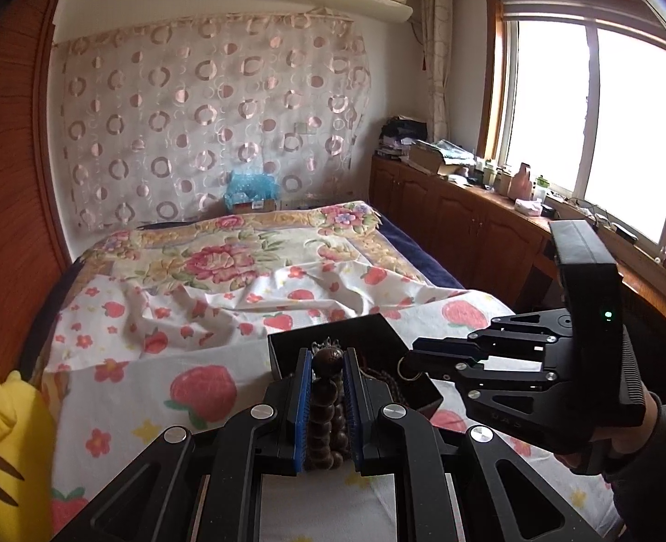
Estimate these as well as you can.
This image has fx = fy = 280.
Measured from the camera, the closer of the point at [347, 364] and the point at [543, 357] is the point at [347, 364].
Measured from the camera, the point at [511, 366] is 0.32 metres away.
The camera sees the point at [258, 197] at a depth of 1.90 metres.
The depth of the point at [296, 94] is 1.73 metres.
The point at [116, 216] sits 1.58 metres from the camera.
